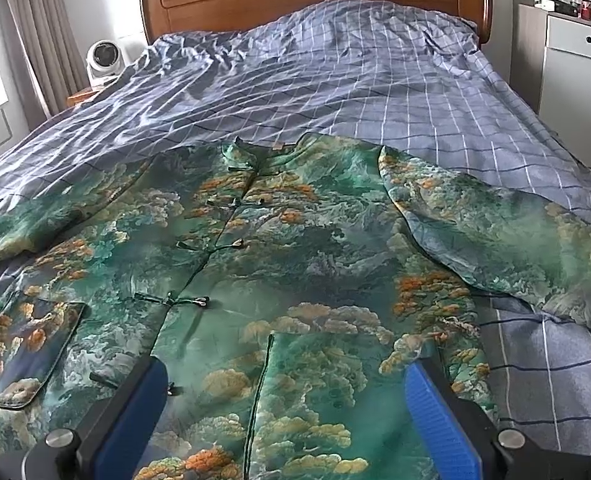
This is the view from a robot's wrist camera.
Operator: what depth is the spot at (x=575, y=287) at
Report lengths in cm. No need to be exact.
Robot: approximately 29 cm
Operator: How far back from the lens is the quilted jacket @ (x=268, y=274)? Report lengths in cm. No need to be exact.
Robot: approximately 37 cm
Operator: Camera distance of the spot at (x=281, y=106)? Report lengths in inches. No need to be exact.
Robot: approximately 34 in
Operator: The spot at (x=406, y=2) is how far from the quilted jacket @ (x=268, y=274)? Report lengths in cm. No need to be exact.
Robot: approximately 174 cm
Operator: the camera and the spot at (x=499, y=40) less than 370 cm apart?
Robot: yes
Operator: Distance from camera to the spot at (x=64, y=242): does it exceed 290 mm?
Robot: yes
